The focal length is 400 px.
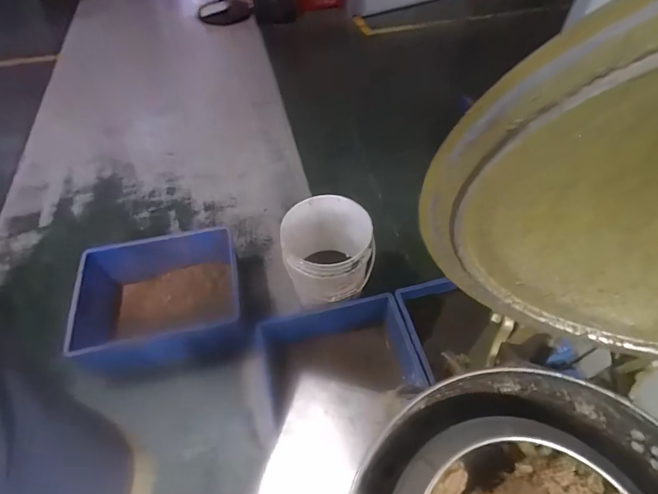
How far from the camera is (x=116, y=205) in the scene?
1759 mm

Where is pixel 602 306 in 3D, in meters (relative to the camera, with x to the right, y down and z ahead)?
(0.313, 0.068, 0.457)

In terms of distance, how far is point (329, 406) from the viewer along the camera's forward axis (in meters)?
0.562

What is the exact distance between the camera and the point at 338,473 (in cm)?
52.4

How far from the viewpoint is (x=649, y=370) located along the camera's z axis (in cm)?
53.0

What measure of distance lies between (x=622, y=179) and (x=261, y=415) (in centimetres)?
119.0

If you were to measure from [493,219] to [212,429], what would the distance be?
115.3cm

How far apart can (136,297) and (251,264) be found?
1.571 feet

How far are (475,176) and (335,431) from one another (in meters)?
0.402

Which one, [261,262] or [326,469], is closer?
[326,469]

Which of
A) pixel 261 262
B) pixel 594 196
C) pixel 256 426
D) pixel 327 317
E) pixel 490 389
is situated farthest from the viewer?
pixel 261 262

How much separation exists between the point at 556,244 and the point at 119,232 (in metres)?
1.748

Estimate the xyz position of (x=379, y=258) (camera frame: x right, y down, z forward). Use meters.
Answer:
(0.228, 0.053, 1.829)

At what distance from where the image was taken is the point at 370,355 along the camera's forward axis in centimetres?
140.9

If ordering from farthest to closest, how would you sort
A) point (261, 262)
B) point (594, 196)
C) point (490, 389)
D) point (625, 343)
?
point (261, 262)
point (490, 389)
point (625, 343)
point (594, 196)

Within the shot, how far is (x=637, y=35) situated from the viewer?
195 millimetres

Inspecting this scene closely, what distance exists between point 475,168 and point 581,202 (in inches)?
5.19

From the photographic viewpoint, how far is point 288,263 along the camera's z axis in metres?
1.259

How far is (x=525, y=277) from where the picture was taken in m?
0.443

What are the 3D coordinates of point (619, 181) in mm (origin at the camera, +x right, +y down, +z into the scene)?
(244, -55, 337)

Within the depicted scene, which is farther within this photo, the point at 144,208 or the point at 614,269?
the point at 144,208

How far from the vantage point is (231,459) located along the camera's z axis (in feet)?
4.010

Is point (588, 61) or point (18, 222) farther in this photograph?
point (18, 222)
